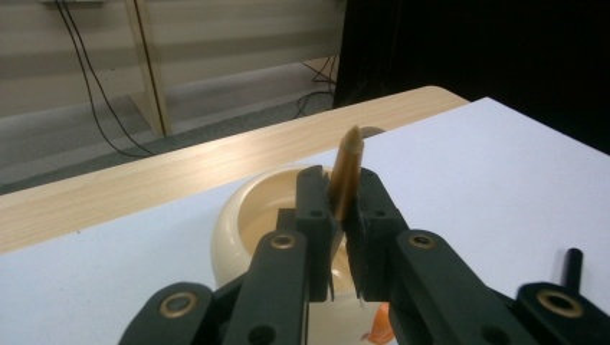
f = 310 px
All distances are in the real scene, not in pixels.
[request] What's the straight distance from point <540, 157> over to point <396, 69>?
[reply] approximately 114.3 centimeters
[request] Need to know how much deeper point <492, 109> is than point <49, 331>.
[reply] approximately 31.2 centimeters
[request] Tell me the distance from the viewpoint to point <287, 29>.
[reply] approximately 152.9 centimeters
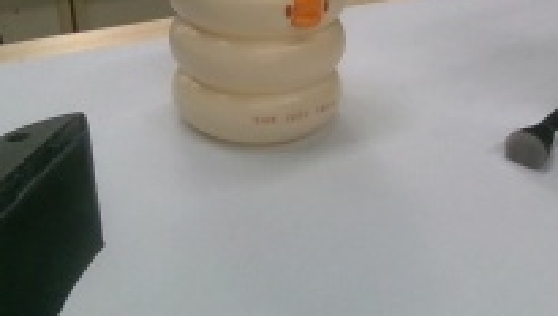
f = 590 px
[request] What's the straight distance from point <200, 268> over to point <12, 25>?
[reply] approximately 137.8 centimeters
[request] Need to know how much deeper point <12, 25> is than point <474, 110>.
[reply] approximately 105.6 centimeters
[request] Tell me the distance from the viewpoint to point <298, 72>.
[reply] approximately 31.5 centimeters
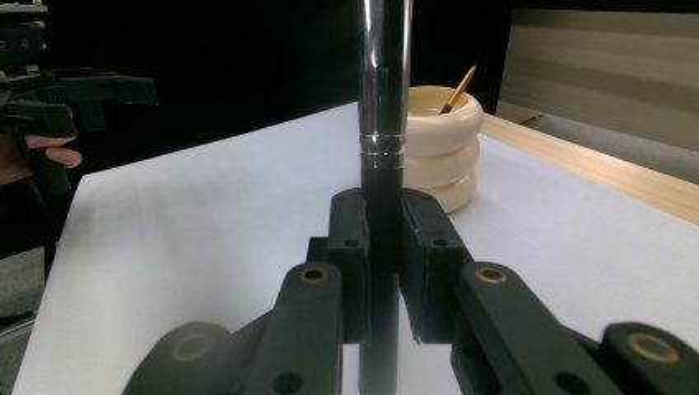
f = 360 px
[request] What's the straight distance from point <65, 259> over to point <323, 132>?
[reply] approximately 34.3 centimeters
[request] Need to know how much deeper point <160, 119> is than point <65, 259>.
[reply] approximately 44.8 centimeters
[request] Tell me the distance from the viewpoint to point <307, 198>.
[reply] approximately 38.6 centimeters
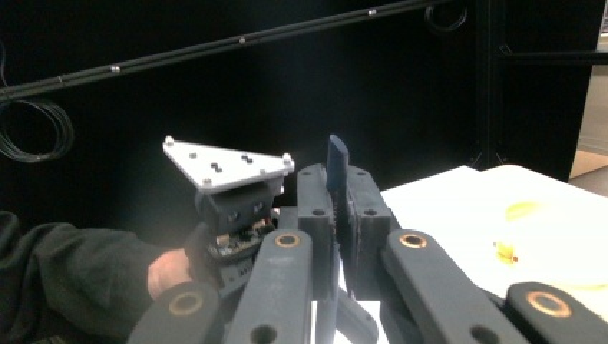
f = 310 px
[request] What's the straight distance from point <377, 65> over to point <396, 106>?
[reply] approximately 18.1 centimeters
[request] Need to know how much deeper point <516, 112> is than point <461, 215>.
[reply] approximately 74.1 centimeters
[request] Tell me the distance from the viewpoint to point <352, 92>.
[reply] approximately 120.9 centimeters
